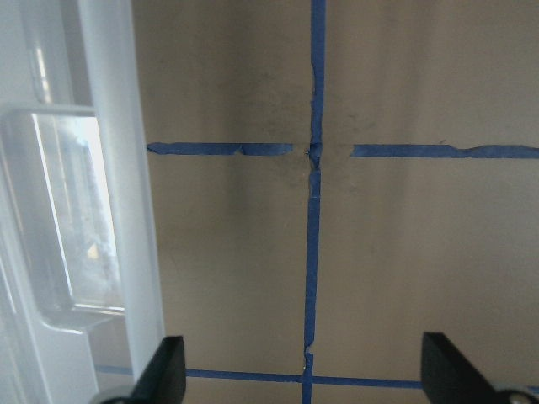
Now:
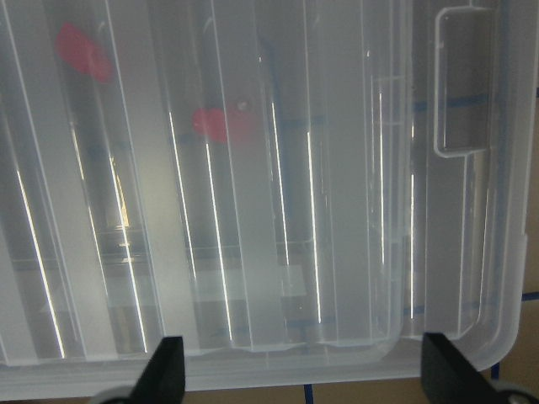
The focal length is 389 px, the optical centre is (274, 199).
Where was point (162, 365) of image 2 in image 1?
on the gripper
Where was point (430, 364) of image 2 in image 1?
on the gripper
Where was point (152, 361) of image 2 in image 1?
on the gripper
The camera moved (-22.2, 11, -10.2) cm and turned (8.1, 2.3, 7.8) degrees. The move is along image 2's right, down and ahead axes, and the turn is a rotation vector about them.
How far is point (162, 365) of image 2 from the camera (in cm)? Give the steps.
Same point in image 1: it moves with the camera, so can't triangulate
Estimated depth ≈ 12.2 cm
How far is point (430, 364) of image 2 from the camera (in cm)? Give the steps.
Same point in image 1: it moves with the camera, so can't triangulate
Estimated depth ≈ 13.7 cm
